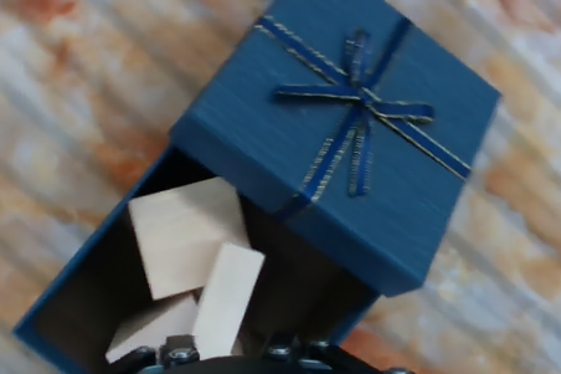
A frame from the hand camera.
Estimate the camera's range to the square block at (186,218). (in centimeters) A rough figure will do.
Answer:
32
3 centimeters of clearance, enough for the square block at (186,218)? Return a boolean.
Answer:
False
